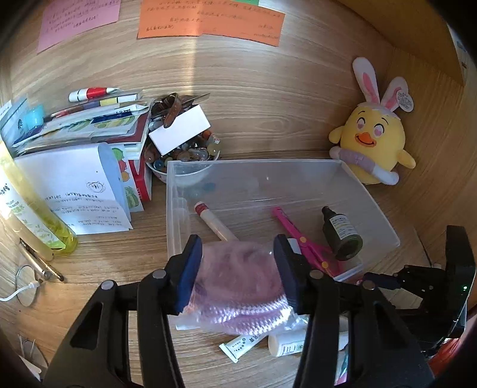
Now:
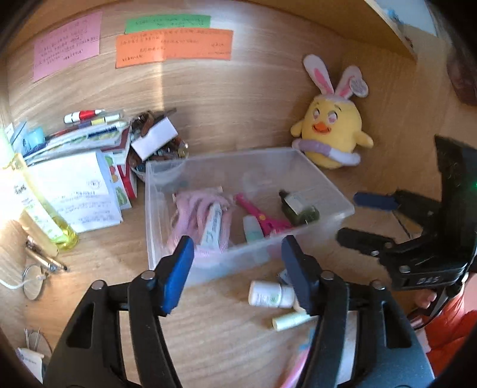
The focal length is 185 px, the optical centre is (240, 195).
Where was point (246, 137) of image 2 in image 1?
[283, 138]
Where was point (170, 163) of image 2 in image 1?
[197, 164]
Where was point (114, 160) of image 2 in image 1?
[125, 153]
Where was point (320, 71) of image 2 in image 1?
[369, 76]
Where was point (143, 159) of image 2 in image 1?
[163, 153]
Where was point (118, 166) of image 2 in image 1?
[130, 161]
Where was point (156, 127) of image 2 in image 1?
[184, 116]
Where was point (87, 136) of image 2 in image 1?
[92, 120]
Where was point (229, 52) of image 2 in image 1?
[277, 38]
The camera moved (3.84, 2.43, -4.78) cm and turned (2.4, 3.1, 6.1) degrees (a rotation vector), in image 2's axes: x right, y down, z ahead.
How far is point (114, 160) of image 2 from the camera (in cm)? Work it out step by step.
Match in image 1: (125, 153)
Lens distortion: too large to triangulate
Depth by eye ≈ 20.5 cm
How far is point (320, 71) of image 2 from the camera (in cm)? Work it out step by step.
Match in image 1: (369, 76)
Lens distortion: too large to triangulate
Depth by eye ≈ 31.4 cm
